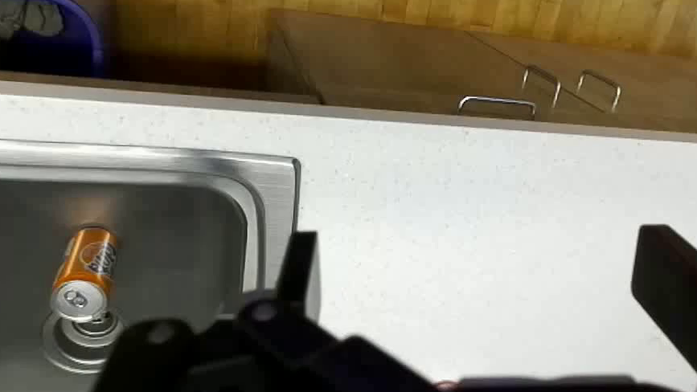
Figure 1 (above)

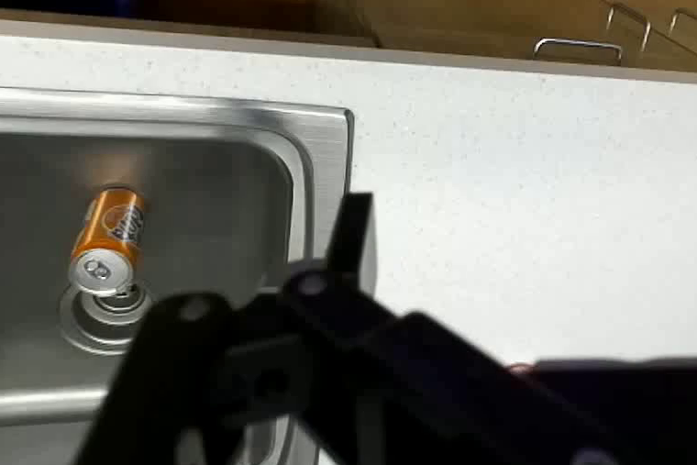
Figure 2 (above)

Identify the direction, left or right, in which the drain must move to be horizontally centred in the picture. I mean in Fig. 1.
right
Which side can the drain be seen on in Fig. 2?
left
